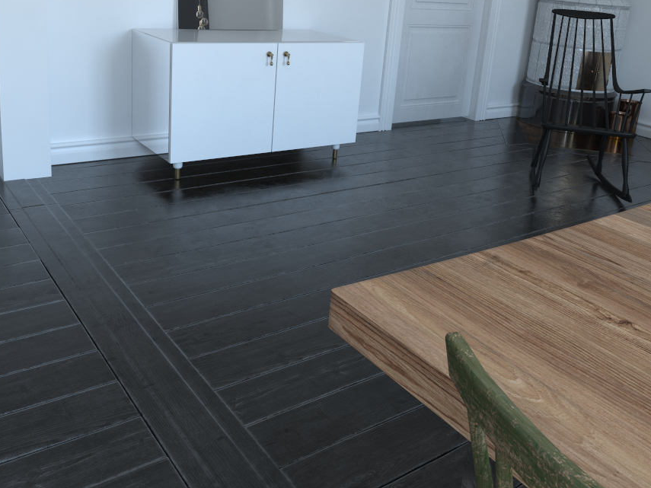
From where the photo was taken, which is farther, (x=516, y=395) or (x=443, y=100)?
(x=443, y=100)

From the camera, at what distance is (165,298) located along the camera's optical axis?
2404mm

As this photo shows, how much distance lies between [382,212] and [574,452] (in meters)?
2.65

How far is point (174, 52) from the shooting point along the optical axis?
10.4ft

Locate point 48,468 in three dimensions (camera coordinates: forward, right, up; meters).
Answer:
(1.65, -0.64, -0.51)

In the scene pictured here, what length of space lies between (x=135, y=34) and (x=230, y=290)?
1.80 meters

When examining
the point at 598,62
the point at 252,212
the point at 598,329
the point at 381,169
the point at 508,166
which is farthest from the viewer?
the point at 598,62

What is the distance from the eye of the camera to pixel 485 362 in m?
0.87

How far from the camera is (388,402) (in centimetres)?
197

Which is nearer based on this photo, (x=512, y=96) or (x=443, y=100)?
(x=443, y=100)

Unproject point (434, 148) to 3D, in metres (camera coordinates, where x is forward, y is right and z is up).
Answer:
(4.55, 0.75, 0.66)

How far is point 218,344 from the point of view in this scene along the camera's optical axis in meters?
2.17

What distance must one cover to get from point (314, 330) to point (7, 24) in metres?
2.08

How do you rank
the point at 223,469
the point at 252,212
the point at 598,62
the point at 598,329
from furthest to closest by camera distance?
the point at 598,62
the point at 252,212
the point at 223,469
the point at 598,329

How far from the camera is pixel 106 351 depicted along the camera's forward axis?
2.09m

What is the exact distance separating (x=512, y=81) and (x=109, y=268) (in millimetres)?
4131

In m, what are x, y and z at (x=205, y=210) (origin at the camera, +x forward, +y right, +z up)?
(3.18, -0.57, 0.16)

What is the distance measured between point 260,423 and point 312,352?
0.37 metres

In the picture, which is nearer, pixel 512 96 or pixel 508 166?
pixel 508 166

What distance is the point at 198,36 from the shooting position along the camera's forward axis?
7.21m

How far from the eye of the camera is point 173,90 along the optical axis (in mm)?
3258

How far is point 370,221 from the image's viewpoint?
3.22m

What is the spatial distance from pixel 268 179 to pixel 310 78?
62 cm
